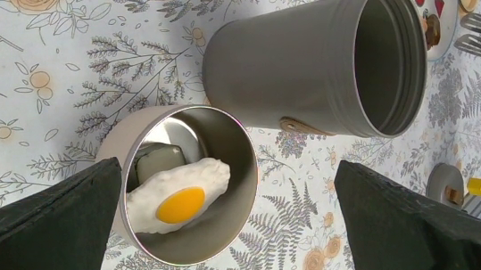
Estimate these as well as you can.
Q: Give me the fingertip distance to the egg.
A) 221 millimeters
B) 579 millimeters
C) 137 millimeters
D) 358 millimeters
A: C) 137 millimeters
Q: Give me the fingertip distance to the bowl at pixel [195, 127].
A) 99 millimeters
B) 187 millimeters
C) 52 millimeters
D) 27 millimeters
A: B) 187 millimeters
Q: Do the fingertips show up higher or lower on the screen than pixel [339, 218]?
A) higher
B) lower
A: A) higher
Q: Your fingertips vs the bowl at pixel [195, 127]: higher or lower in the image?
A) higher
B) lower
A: B) lower
